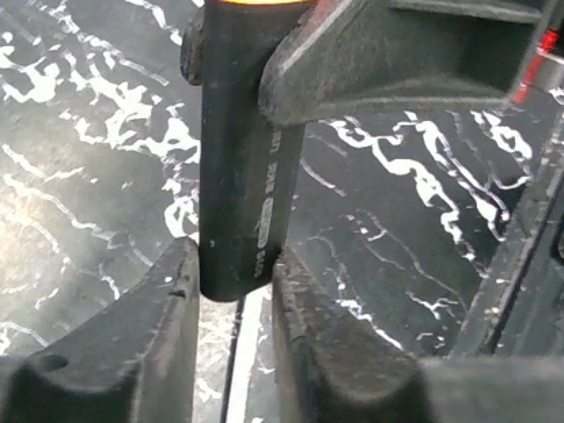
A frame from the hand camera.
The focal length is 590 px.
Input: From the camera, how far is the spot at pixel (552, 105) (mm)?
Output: Roughly 554 mm from the viewpoint.
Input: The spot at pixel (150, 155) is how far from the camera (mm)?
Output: I'd say 347 mm.
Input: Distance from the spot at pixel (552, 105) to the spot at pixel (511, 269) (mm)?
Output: Roughly 180 mm in a straight line.
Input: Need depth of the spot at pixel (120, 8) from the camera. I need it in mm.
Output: Maybe 360 mm.
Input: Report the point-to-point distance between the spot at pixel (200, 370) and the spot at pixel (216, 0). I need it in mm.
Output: Estimated: 262 mm.
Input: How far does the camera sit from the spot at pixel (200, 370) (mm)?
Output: That's 331 mm.
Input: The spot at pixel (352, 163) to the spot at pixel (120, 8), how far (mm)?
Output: My estimate is 189 mm.
